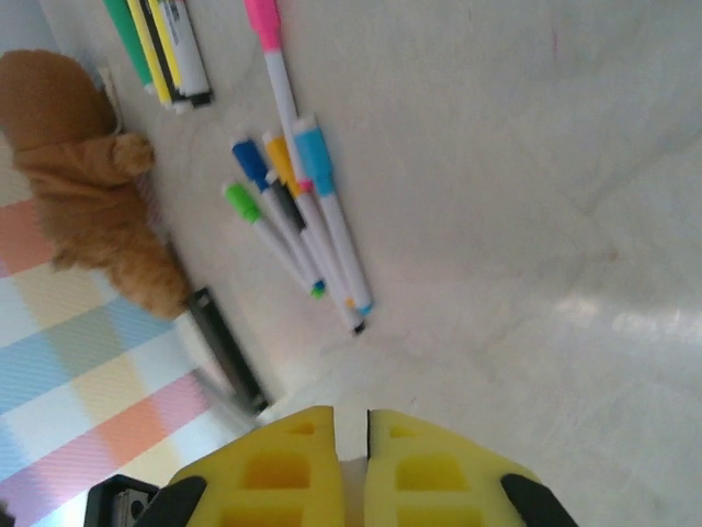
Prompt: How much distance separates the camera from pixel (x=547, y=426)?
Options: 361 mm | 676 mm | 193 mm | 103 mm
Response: 193 mm

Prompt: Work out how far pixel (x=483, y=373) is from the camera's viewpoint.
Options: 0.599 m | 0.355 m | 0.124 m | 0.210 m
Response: 0.210 m

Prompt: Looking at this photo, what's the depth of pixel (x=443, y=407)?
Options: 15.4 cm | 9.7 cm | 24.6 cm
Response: 24.6 cm

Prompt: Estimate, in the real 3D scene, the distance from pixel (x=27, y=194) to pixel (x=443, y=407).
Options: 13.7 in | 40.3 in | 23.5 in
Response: 23.5 in

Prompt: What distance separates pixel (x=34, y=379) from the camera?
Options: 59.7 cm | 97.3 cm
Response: 59.7 cm

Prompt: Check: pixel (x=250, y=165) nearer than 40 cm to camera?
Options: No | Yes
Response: Yes

